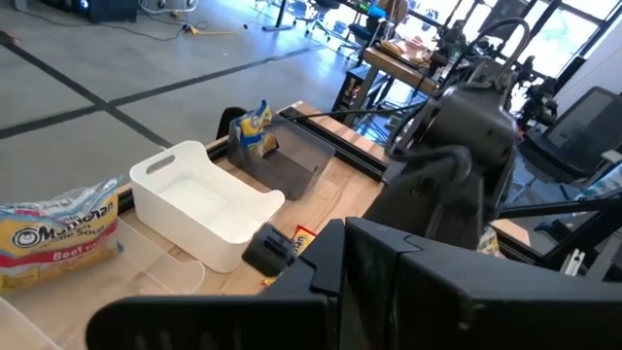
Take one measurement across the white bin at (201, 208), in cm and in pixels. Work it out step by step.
Actual size ≈ 14.2 cm
Edge pixels: (170, 240), (219, 168)
Size in pixels = √((219 - 170)² + (240 - 168)²) = 87 px
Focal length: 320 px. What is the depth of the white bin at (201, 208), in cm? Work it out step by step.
Distance from the camera = focal length · actual size / size in pixels = 320 · 14.2 / 87 = 52.2 cm
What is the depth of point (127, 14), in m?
2.879
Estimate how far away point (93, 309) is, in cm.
35.8
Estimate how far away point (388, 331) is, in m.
0.065
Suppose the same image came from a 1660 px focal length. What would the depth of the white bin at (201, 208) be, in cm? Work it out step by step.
Distance from the camera = focal length · actual size / size in pixels = 1660 · 14.2 / 87 = 270.9 cm
